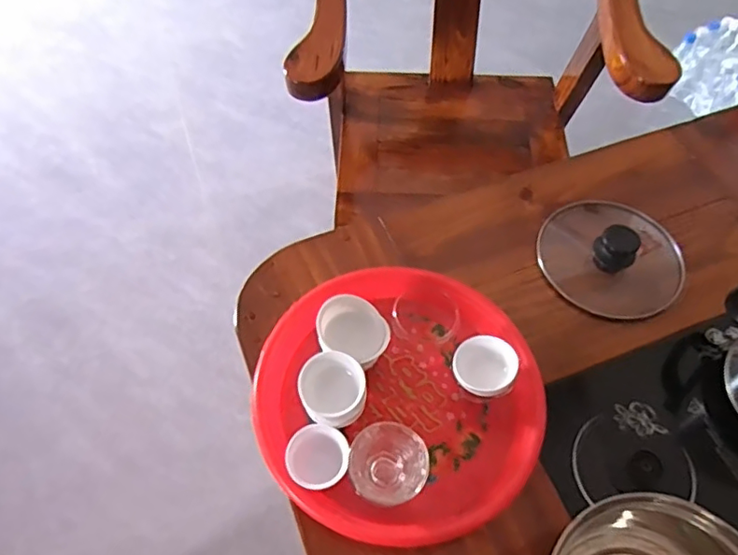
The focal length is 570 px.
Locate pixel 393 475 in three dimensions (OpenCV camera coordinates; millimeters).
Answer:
(20, 163, 469)

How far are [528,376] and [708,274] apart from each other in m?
0.253

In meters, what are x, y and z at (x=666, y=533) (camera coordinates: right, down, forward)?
(0.234, 0.202, 0.450)

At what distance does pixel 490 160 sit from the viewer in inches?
44.90

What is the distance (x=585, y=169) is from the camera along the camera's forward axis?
0.706m

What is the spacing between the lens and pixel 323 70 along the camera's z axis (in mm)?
918

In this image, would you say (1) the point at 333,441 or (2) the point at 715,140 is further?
(2) the point at 715,140

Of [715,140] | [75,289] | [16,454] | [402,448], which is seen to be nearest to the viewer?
[402,448]

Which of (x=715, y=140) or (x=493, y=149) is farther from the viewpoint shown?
(x=493, y=149)

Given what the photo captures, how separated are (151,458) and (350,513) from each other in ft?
2.953

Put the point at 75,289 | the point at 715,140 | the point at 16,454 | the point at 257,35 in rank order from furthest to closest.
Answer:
the point at 257,35 → the point at 75,289 → the point at 16,454 → the point at 715,140

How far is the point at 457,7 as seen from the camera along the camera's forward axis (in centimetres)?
119.4

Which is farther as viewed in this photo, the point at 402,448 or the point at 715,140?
the point at 715,140

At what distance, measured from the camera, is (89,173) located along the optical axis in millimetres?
1618

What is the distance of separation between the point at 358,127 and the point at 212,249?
19.79 inches

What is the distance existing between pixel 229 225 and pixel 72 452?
25.02 inches

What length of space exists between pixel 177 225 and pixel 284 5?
1105 millimetres

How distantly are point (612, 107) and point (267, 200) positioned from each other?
107.8cm

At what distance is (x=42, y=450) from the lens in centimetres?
124.3

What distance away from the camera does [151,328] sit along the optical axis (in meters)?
1.384

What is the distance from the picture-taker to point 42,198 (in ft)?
5.088

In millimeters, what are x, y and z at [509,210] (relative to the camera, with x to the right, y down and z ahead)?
(163, -77, 667)

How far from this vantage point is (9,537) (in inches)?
44.94
